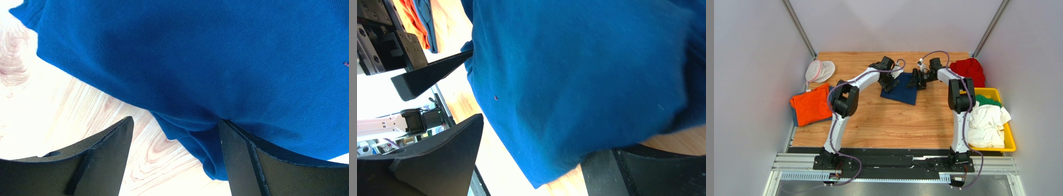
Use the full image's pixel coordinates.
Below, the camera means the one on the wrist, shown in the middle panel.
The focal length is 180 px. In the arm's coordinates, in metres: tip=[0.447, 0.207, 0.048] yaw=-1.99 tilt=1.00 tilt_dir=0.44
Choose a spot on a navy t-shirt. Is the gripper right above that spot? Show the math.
Navy t-shirt: pixel (578, 81)
Where the gripper would land: (553, 109)
Gap right in the image ≈ 0.045 m
Gap up in the image ≈ 0.037 m
Image right, in the arm's axes = (cos(yaw), sin(yaw)) = (cos(-1.99), sin(-1.99)) = (-0.407, -0.913)
Image up, in the arm's axes = (-sin(yaw), cos(yaw)) = (0.913, -0.407)
Move = gap right × image right + gap up × image up = 0.045 × (-0.407, -0.913) + 0.037 × (0.913, -0.407) = (0.015, -0.056) m
Goal = tip + move = (0.447, 0.207) + (0.015, -0.056) = (0.462, 0.151) m
Length of the move = √(0.015² + (-0.056)²) = 0.058 m
Lined up (within 0.02 m)? 0.058 ≥ 0.02, so no
